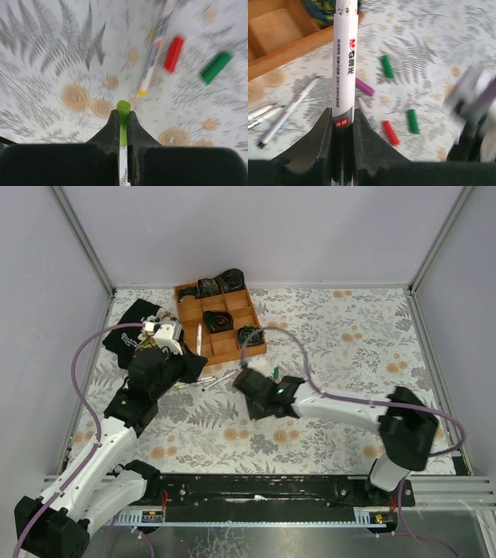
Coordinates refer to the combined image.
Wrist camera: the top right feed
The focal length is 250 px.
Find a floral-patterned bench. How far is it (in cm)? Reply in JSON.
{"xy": [437, 20], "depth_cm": 53.8}
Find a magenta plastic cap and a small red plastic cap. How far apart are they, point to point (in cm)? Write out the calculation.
Magenta plastic cap: at (364, 87), depth ≈ 40.6 cm
Small red plastic cap: at (390, 132), depth ≈ 39.2 cm
Gap in the image plane ≈ 8.2 cm
Depth gap = 40.6 − 39.2 = 1.4 cm
Straight-line distance = √(gap in the image plane² + depth gap²) = √(8.2² + 1.4²) = 8.3 cm
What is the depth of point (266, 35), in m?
0.38
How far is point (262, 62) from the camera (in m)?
0.32
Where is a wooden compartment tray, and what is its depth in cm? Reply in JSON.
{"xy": [275, 62], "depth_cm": 35.3}
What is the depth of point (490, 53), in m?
0.56
